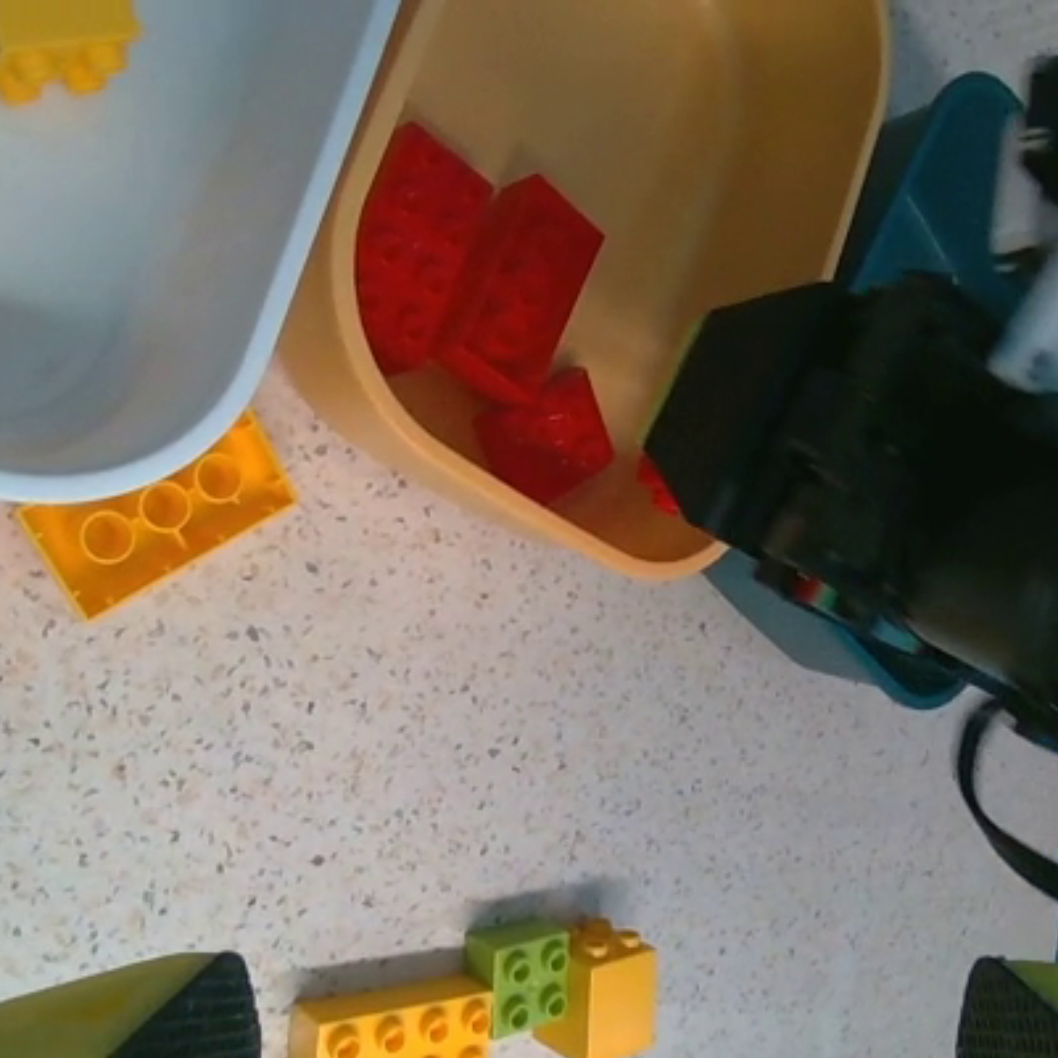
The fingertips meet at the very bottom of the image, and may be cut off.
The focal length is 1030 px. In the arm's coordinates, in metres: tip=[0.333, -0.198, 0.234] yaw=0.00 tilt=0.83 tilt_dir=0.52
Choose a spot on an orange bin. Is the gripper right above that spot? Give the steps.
Orange bin: at (708, 125)
Where the gripper would land: (4, 706)
Error right in the image ≈ 0.248 m
Error up in the image ≈ 0.199 m
Image right, in the arm's axes = (cos(yaw), sin(yaw)) = (cos(0.00), sin(0.00)) = (1.000, 0.000)
Image up, in the arm's axes = (-sin(yaw), cos(yaw)) = (0.000, 1.000)
Move = error right × image right + error up × image up = 0.248 × (1.000, 0.000) + 0.199 × (0.000, 1.000) = (0.248, 0.199) m
New position = tip + move = (0.333, -0.198) + (0.248, 0.199) = (0.581, 0.001) m
Length of the move = √(0.248² + 0.199²) = 0.318 m
Lined up (within 0.02 m)? 0.318 ≥ 0.02, so no
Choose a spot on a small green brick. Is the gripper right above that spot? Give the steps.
Small green brick: at (521, 961)
Where the gripper would land: (4, 706)
Error right in the image ≈ 0.145 m
Error up in the image ≈ -0.100 m
Image right, in the arm's axes = (cos(yaw), sin(yaw)) = (cos(0.00), sin(0.00)) = (1.000, 0.000)
Image up, in the arm's axes = (-sin(yaw), cos(yaw)) = (0.000, 1.000)
Move = error right × image right + error up × image up = 0.145 × (1.000, 0.000) + (-0.100) × (0.000, 1.000) = (0.145, -0.100) m
New position = tip + move = (0.333, -0.198) + (0.145, -0.100) = (0.478, -0.298) m
Length of the move = √(0.145² + (-0.100)²) = 0.176 m
Lined up (within 0.02 m)? 0.176 ≥ 0.02, so no
